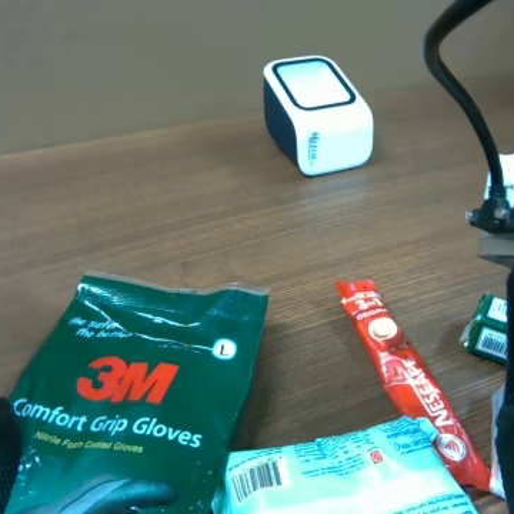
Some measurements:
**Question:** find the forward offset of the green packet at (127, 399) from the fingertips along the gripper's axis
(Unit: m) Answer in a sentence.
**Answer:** In the gripper's forward direction, the gap from the tips to the green packet at (127, 399) measures 0.122 m.

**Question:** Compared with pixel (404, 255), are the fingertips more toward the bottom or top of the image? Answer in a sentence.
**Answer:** The fingertips are nearer the bottom of the image than pixel (404, 255).

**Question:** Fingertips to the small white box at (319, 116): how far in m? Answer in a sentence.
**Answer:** Distance from the claw tips to the small white box at (319, 116) is estimated at 0.410 m.

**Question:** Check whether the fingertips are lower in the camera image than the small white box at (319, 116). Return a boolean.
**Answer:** True.

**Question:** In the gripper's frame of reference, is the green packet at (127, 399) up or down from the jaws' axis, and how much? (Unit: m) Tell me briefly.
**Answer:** It's 0.108 m down in the gripper's frame.

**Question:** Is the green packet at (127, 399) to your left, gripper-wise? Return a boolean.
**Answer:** True

